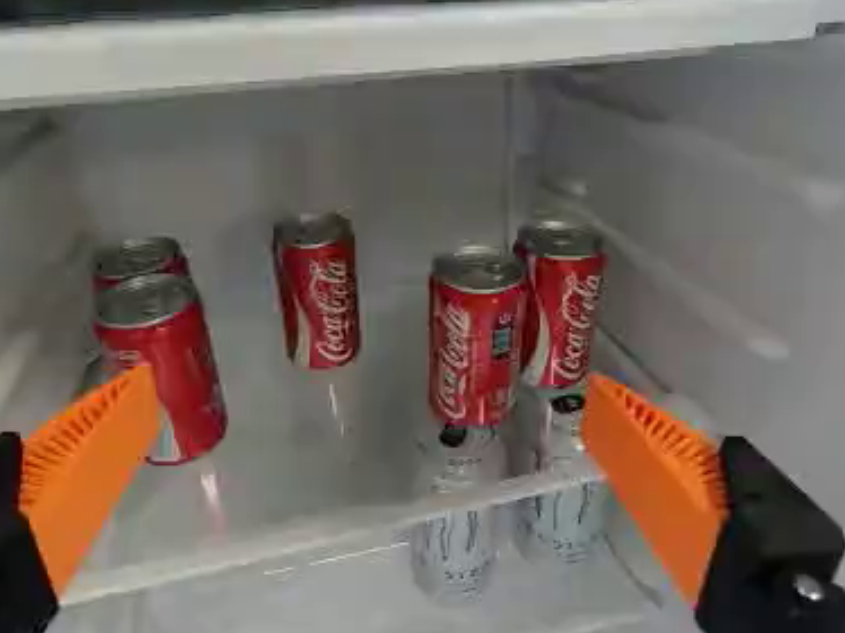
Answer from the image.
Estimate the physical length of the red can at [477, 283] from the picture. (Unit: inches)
4.3 inches

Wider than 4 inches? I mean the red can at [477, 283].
no

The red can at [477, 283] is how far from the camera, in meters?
0.299 meters

